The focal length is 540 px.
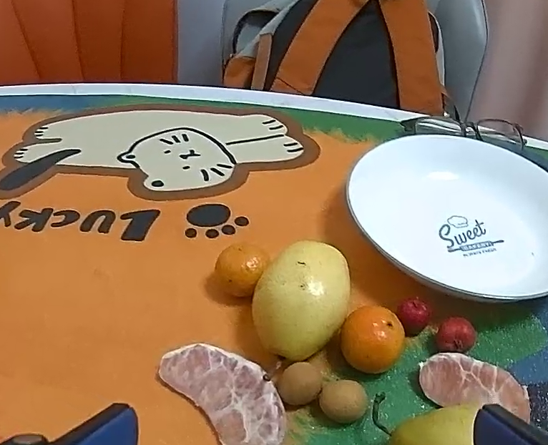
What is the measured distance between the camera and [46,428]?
11.69 inches

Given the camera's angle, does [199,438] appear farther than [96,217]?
No

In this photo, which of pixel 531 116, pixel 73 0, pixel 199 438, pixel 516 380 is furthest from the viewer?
pixel 531 116

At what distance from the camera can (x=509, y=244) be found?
418 mm

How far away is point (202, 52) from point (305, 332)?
100.0 cm

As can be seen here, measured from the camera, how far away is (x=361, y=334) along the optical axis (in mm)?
315

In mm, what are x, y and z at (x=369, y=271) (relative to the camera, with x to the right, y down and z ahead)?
(73, 37, 402)

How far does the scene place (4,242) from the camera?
431 mm

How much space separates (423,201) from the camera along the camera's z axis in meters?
0.453

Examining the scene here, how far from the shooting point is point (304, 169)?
506 millimetres

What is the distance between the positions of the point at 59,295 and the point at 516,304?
35.0 cm

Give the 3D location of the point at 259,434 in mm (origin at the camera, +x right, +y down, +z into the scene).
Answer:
(-9, 118, 282)

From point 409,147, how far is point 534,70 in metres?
1.330

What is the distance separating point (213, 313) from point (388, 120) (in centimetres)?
32.7

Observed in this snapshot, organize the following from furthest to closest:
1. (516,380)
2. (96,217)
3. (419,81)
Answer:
(419,81) → (96,217) → (516,380)

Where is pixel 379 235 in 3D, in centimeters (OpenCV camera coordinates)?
(8.2, 0.9, 41.2)

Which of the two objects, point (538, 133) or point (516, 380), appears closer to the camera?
point (516, 380)

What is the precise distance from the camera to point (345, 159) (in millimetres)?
521

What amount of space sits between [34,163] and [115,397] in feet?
1.024

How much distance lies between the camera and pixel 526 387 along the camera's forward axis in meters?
0.318

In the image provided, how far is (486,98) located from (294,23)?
1023 millimetres

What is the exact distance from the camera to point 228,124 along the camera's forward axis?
1.884ft

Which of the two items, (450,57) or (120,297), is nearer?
(120,297)
